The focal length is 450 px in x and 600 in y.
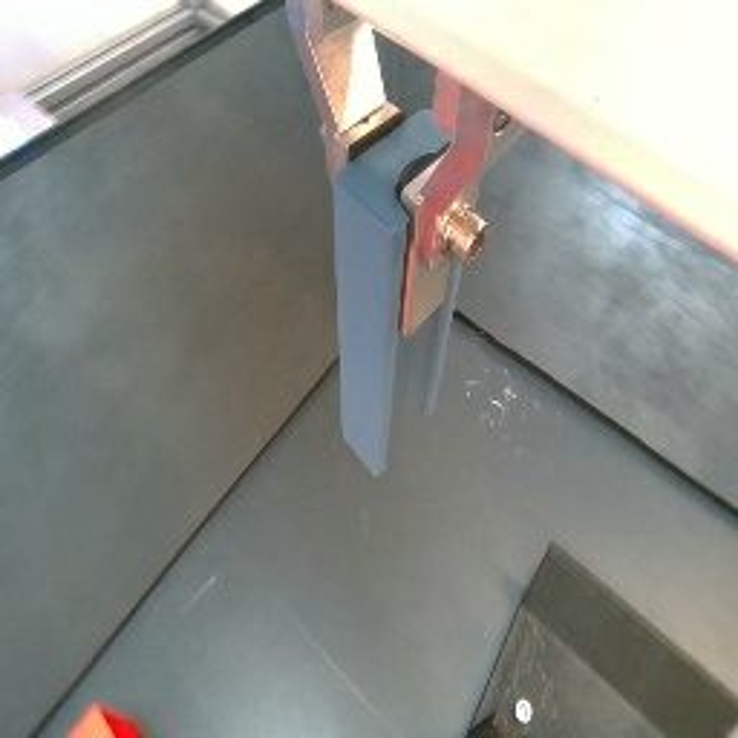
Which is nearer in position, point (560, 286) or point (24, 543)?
point (24, 543)

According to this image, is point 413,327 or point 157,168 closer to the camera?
point 413,327

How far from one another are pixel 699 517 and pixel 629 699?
0.133 m

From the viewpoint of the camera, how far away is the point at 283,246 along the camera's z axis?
14.70 inches

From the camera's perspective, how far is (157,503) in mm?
316

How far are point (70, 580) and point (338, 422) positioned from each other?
0.673 feet

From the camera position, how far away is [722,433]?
0.341 metres

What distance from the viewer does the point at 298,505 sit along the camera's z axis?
0.350 m

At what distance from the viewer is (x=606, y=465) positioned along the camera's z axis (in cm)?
36.6

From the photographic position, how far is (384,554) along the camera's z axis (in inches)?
13.07

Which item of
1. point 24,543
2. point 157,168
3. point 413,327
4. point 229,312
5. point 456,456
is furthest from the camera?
point 456,456

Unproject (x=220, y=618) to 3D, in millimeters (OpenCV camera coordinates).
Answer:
(-97, 128, 312)

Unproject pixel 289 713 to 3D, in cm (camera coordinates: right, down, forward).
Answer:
(-4.5, 16.3, 28.5)

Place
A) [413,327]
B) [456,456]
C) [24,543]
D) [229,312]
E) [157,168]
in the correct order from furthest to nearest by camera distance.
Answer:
[456,456] → [229,312] → [157,168] → [24,543] → [413,327]

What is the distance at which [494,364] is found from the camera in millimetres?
412

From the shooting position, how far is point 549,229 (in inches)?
15.43

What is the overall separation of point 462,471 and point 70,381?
28.3 cm

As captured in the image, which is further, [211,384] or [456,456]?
[456,456]

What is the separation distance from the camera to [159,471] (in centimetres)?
31.6

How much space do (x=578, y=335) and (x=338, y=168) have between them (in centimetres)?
31.4

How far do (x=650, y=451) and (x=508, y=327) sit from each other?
13.8 cm

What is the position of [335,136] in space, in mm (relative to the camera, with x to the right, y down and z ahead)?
(-7, -51, 130)

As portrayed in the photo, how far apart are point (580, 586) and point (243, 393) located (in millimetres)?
259
